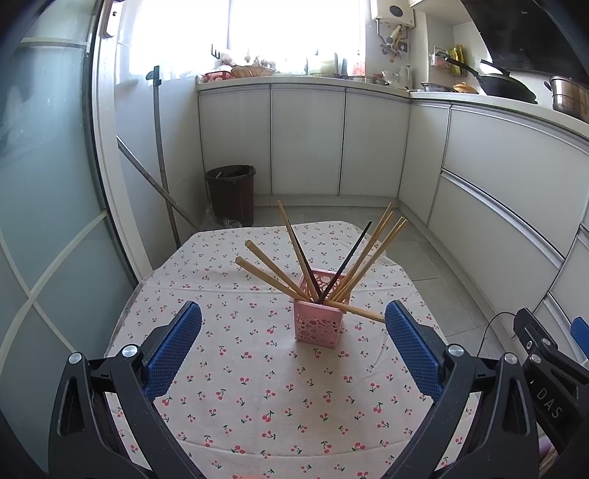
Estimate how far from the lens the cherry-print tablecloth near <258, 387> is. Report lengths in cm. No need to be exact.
About 27 cm.

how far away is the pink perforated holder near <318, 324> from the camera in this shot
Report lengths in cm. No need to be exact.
Roughly 31 cm.

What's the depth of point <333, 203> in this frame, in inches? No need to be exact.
It's about 55 in away.

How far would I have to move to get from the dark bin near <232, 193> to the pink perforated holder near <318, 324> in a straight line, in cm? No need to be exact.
approx 85 cm

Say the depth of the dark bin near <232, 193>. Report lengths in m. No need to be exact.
1.02 m from the camera.

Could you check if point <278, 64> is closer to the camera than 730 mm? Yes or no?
No

